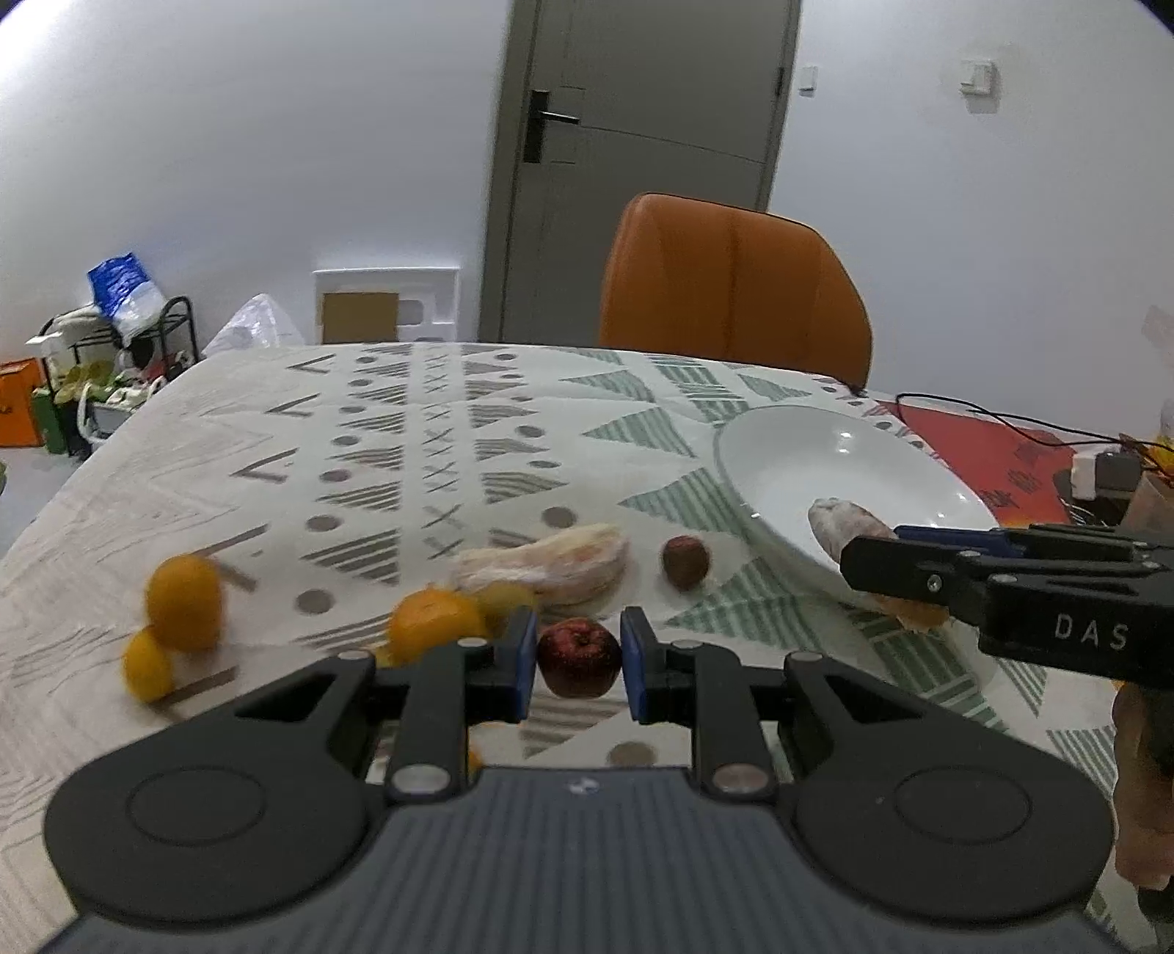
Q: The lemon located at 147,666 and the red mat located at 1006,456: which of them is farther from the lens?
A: The red mat.
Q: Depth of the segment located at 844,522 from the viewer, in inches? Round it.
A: 7 in.
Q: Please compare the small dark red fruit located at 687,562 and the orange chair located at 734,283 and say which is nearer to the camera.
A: The small dark red fruit.
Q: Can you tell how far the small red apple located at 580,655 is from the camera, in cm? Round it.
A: 13 cm.
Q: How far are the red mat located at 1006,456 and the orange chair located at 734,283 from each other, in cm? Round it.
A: 48 cm.
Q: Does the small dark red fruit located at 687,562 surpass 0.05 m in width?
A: Nope.
